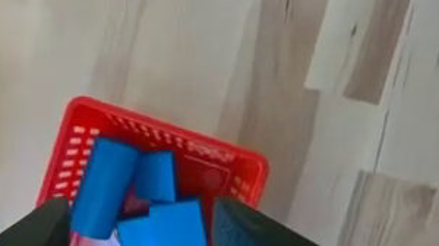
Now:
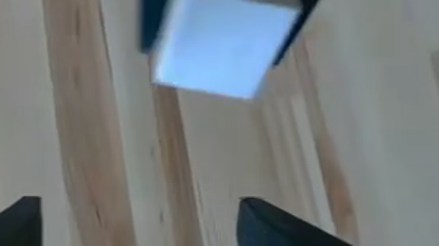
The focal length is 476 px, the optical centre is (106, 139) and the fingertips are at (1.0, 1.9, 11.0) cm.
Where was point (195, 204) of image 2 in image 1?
[400, 28]
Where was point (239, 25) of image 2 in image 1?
out of view
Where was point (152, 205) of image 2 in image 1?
[351, 13]
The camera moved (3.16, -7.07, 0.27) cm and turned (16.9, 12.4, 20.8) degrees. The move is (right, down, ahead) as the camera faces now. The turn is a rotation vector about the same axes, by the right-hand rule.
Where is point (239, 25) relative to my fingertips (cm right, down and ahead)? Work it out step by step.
Same point in image 1: out of view, so can't triangulate
Estimated depth ≈ 12.8 cm
Right of the camera = (x - centre x) · depth / focal length = (239 - 106) · 12.8 / 476 = 3.6 cm
Down from the camera = (y - centre y) · depth / focal length = (25 - 139) · 12.8 / 476 = -3.1 cm
From the fingertips = (right, down, depth) - fingertips = (3.6, -3.1, 12.8) - (1.0, 1.9, 11.0) = (2.6, -5.0, 1.8) cm
Between the fingers? no
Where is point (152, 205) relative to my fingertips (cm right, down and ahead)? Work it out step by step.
Same point in image 1: (351, 13)
Lens distortion: small
With the camera's turn undone = (351, 13) rotated by (-16.9, -12.4, -20.8) degrees = (196, 106)
Shift in y = 106 - 205 = -99 px
Pixels from centre = 106 - 139 = -33 px
Depth = (focal length · move down - pixels from centre · move ahead) / shift = (476 · (-7.07) - (-33) · 0.27) / (-99) = (-3365.32 - (-8.91)) / (-99) = -3356.41 / (-99) = 33.9 cm
Right of the camera = (x - centre x) · depth / focal length = (152 - 106) · 33.9 / 476 = 3.3 cm
Down from the camera = (y - centre y) · depth / focal length = (205 - 139) · 33.9 / 476 = 4.7 cm
From the fingertips = (right, down, depth) - fingertips = (3.3, 4.7, 33.9) - (1.0, 1.9, 11.0) = (2.3, 2.8, 22.9) cm
Between the fingers? no
